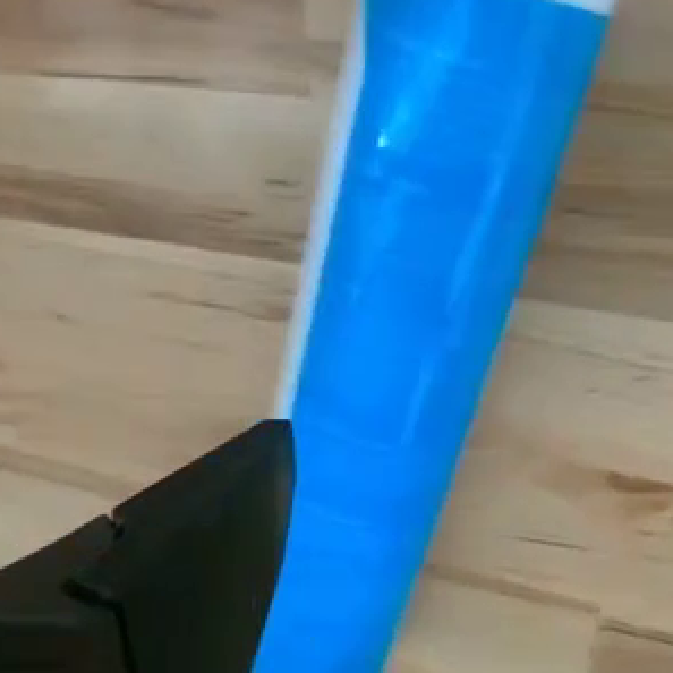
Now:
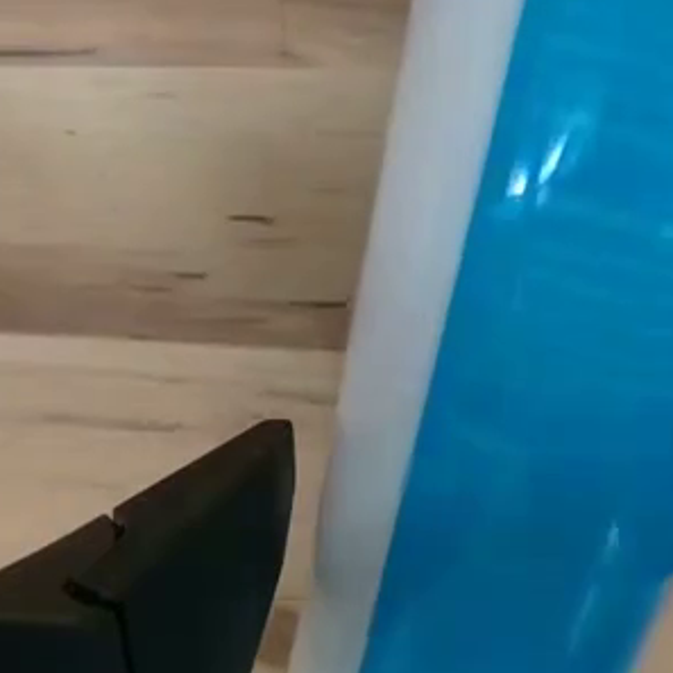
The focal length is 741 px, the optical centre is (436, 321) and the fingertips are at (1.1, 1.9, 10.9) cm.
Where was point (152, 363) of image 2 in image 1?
[214, 265]
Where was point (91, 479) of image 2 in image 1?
[180, 338]
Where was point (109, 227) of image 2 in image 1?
[200, 181]
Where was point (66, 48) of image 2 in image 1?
[190, 78]
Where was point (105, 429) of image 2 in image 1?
[184, 304]
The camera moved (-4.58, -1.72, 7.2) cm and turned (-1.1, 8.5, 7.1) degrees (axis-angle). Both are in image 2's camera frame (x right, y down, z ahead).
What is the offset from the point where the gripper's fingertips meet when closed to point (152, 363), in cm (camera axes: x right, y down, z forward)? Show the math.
Match in image 1: (214, 265)
Lens distortion: small
Corrected for the turn = (214, 265) rotated by (1.1, -8.5, -7.1) degrees = (81, 284)
Disparity in y = 284 - 363 = -79 px
Pixels from centre = 284 - 321 = -37 px
Depth = (focal length * move down - pixels from centre * move ahead) / disparity = (741 * (-1.72) - (-37) * 7.2) / (-79) = (-1274.52 - (-266.4)) / (-79) = -1008.12 / (-79) = 12.8 cm
Right of the camera = (x - centre x) * depth / focal length = (152 - 436) * 12.8 / 741 = -4.9 cm
Down from the camera = (y - centre y) * depth / focal length = (363 - 321) * 12.8 / 741 = 0.7 cm
Offset = (right, down, depth) - fingertips = (-4.9, 0.7, 12.8) - (1.1, 1.9, 10.9) = (-6.0, -1.2, 1.9) cm
Is that point where the fingertips would close? no
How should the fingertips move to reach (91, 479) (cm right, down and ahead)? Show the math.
Match in image 1: (180, 338)
Lens distortion: small
Corrected for the turn = (180, 338) rotated by (1.1, -8.5, -7.1) degrees = (53, 365)
Disparity in y = 365 - 479 = -114 px
Pixels from centre = 365 - 321 = 44 px
Depth = (focal length * move down - pixels from centre * move ahead) / disparity = (741 * (-1.72) - 44 * 7.2) / (-114) = (-1274.52 - 316.8) / (-114) = -1591.32 / (-114) = 14.0 cm
Right of the camera = (x - centre x) * depth / focal length = (91 - 436) * 14.0 / 741 = -6.5 cm
Down from the camera = (y - centre y) * depth / focal length = (479 - 321) * 14.0 / 741 = 3.0 cm
Offset = (right, down, depth) - fingertips = (-6.5, 3.0, 14.0) - (1.1, 1.9, 10.9) = (-7.6, 1.1, 3.1) cm
Is that point where the fingertips would close? no
